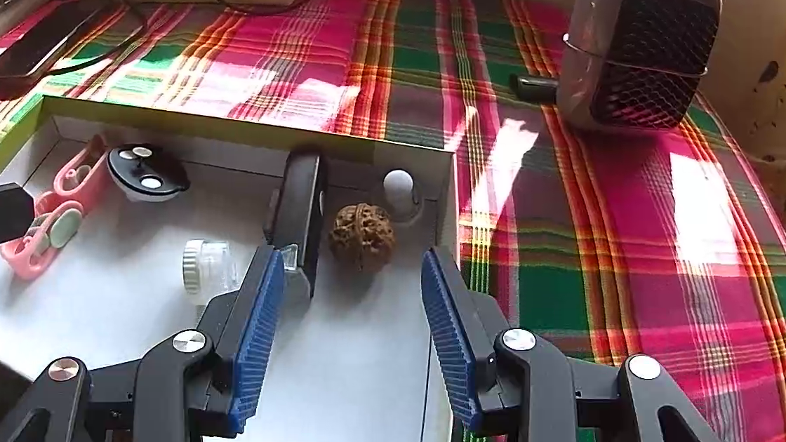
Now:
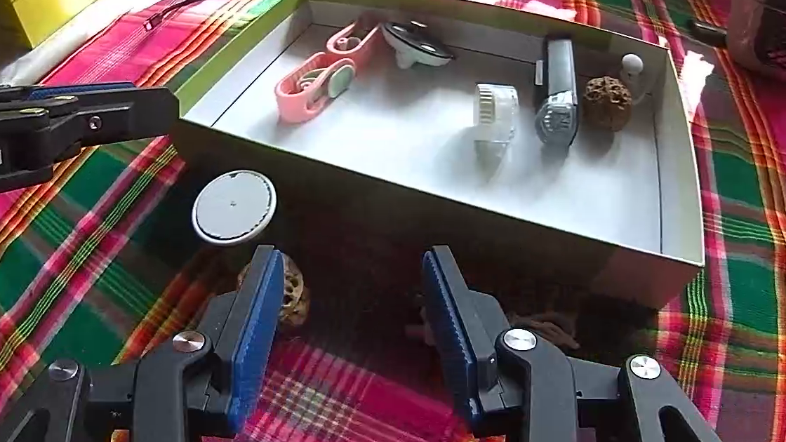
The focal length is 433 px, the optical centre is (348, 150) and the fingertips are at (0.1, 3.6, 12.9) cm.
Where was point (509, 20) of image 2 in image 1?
[251, 133]
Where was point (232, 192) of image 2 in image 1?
out of view
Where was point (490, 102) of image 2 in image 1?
[194, 271]
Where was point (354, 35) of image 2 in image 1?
[87, 162]
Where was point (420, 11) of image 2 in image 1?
[154, 128]
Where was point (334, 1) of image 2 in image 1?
[73, 116]
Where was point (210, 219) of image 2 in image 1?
out of view
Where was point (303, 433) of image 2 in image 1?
out of view
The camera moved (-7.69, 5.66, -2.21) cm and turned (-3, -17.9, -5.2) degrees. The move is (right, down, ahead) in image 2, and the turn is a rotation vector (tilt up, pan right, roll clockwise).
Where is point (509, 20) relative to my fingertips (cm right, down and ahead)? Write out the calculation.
In image 1: (251, 133)
Lens distortion: too large to triangulate
Estimated depth: about 23.4 cm
Right of the camera: about 9.5 cm
Down from the camera: about -7.6 cm
From the fingertips = (right, down, depth) - fingertips = (9.5, -7.6, 23.4) - (0.1, 3.6, 12.9) = (9.4, -11.2, 10.5) cm
Is that point where the fingertips would close? no
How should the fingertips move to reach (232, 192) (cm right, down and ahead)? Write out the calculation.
In image 1: out of view, so can't triangulate
Estimated depth: about 16.1 cm
Right of the camera = (x - centre x) * depth / focal length = (232 - 348) * 16.1 / 433 = -4.3 cm
Down from the camera = (y - centre y) * depth / focal length = (192 - 150) * 16.1 / 433 = 1.6 cm
From the fingertips = (right, down, depth) - fingertips = (-4.3, 1.6, 16.1) - (0.1, 3.6, 12.9) = (-4.4, -2.0, 3.2) cm
Is that point where the fingertips would close? no
